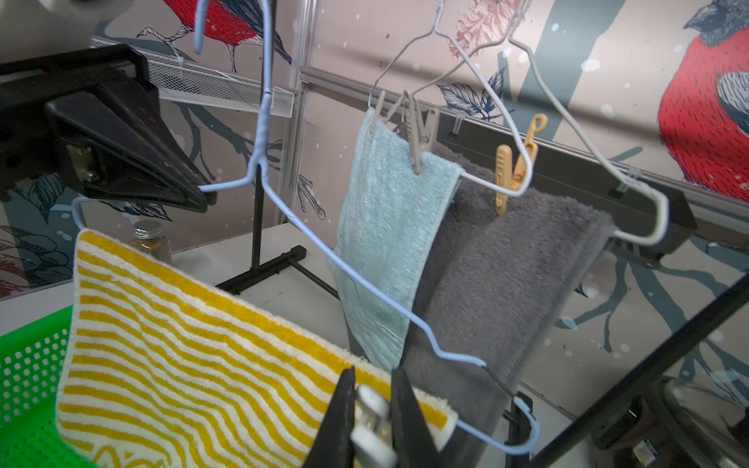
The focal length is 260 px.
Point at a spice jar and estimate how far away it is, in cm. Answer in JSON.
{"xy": [149, 241], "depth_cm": 46.5}
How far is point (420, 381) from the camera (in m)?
0.278
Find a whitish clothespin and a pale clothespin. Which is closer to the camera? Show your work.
Whitish clothespin: at (422, 130), depth ~ 26.2 cm
Pale clothespin: at (503, 179), depth ~ 21.5 cm
Compare the depths: 21.5 < 26.2
Closer: pale clothespin
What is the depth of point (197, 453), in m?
0.238
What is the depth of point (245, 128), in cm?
68.5
